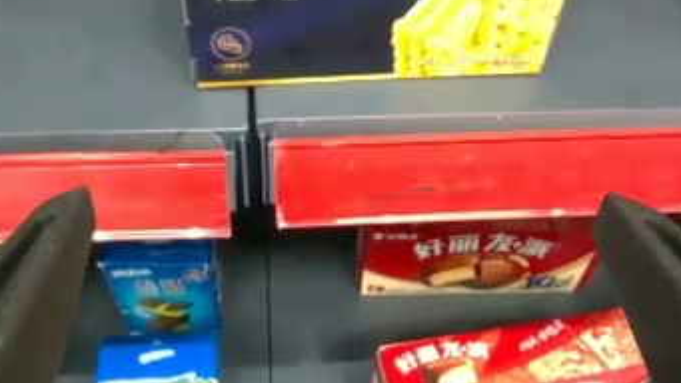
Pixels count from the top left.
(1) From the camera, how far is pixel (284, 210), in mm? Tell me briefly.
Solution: In this image, the depth of pixel (284, 210) is roughly 310 millimeters.
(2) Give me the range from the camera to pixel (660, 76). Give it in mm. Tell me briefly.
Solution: Along the camera's viewing axis, pixel (660, 76) is 326 millimeters out.
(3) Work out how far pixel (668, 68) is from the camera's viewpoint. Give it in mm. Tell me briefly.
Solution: Seen from the camera, pixel (668, 68) lies at a depth of 329 millimeters.
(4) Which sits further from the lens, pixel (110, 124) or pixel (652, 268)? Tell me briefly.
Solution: Of the two, pixel (652, 268) and pixel (110, 124), the farther is pixel (110, 124).
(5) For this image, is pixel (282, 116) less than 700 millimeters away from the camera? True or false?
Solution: true
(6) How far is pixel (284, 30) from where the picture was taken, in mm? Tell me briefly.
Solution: From where the picture was taken, pixel (284, 30) is about 296 millimeters away.
